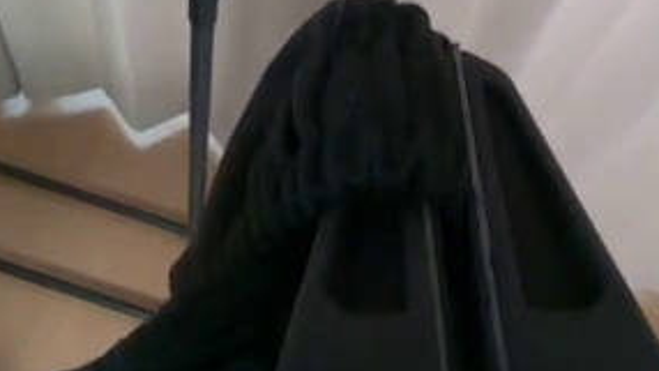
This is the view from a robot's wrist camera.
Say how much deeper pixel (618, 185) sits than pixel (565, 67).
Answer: 8.3 inches
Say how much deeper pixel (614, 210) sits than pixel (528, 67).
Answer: 10.4 inches
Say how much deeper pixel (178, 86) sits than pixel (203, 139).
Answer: 18.5 inches
